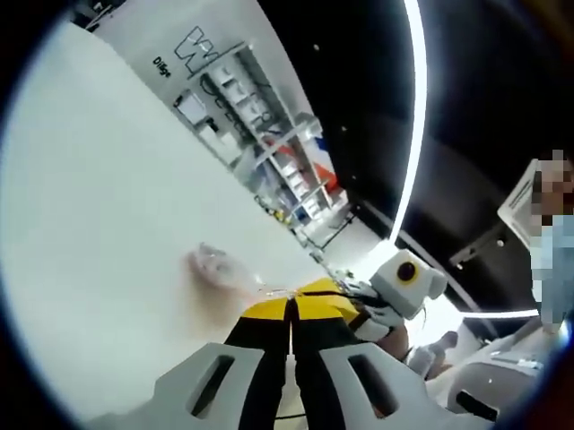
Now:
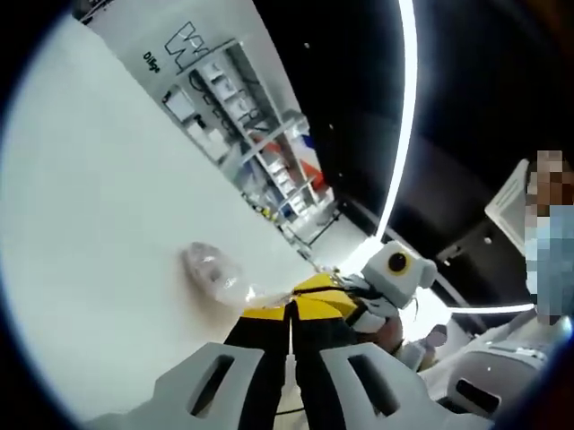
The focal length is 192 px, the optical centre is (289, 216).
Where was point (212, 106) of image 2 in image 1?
[224, 109]
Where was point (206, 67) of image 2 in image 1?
[217, 71]
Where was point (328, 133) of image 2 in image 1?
[341, 135]
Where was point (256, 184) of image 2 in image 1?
[269, 187]
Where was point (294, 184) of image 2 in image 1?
[308, 187]
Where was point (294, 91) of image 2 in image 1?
[306, 94]
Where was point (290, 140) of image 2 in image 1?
[303, 142]
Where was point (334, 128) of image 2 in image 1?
[347, 130]
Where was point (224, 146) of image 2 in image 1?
[237, 149]
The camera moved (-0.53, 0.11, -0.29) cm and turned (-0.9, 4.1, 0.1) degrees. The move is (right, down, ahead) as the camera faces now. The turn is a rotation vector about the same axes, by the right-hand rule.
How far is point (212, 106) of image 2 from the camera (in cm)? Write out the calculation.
Match in image 1: (224, 109)
Lens distortion: too large to triangulate
Depth by eye ≈ 240.5 cm
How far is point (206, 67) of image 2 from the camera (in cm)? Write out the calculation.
Match in image 1: (217, 71)
Lens distortion: too large to triangulate
Depth by eye ≈ 158.4 cm
